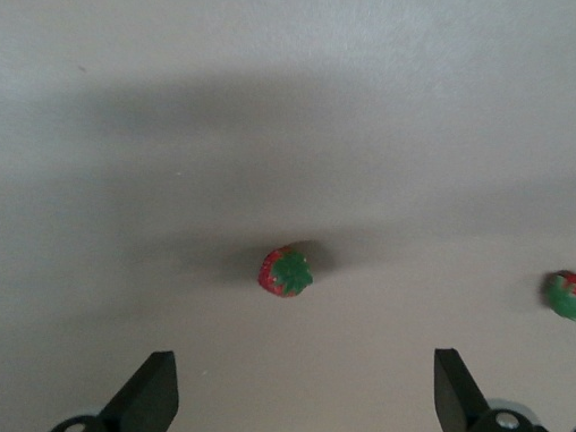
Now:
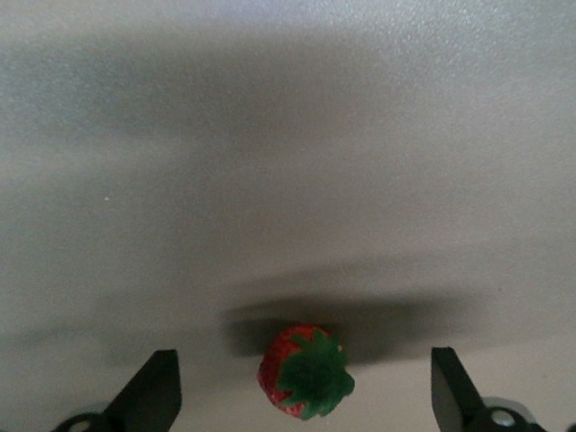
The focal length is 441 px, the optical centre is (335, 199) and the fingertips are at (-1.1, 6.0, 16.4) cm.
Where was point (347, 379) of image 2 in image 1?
[308, 275]
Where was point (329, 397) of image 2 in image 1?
[297, 283]
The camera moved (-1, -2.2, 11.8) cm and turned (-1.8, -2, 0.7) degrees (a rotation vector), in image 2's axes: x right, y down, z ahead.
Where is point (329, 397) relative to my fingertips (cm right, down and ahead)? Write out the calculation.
In image 1: (297, 283)
Lens distortion: small
Without the rotation = (297, 283) rotated by (1.8, 2, -0.7) degrees = (314, 269)
Disparity in y = 269 − 397 = -128 px
Pixels from centre = 269 − 199 = 70 px
Depth = (focal length × move down − pixels from centre × move ahead) ÷ disparity = (441 × (-2.2) − 70 × 11.8) ÷ (-128) = (-970.2 − 826) ÷ (-128) = -1796.2 ÷ (-128) = 14.0 cm
Right of the camera = (x − centre x) × depth ÷ focal length = (329 − 335) × 14.0 ÷ 441 = -0.2 cm
Down from the camera = (y − centre y) × depth ÷ focal length = (397 − 199) × 14.0 ÷ 441 = 6.3 cm
Offset = (right, down, depth) − fingertips = (-0.2, 6.3, 14.0) − (-1.1, 6.0, 16.4) = (0.9, 0.3, -2.4) cm
If I closed now, would that point be between the fingertips? yes
